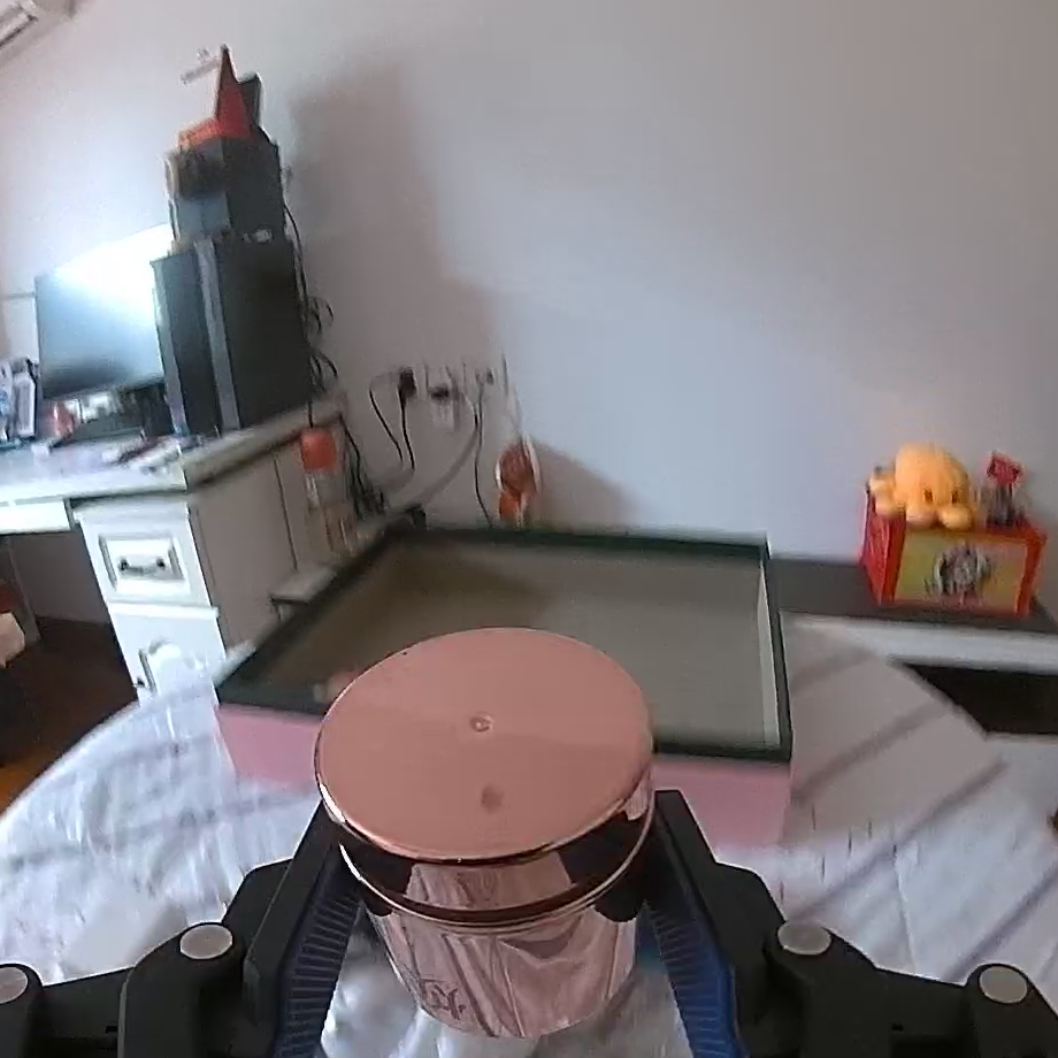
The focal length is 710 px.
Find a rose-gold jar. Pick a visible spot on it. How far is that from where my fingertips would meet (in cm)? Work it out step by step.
Where the fingertips would meet: at (503, 825), depth ≈ 12.9 cm
Rose-gold jar: at (484, 783), depth ≈ 8.7 cm
Ahead = object depth - fingertip depth = 8.7 - 12.9 = -4.2 cm
Right of the fingertips ≈ -0.3 cm
Down from the fingertips ≈ -1.7 cm
Straight-line distance = √(ahead² + right² + down²) = √((-4.2)² + (-0.3)² + (-1.7)²) = 4.5 cm
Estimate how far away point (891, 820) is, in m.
0.289
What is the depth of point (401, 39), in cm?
106.6
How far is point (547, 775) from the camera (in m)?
0.087
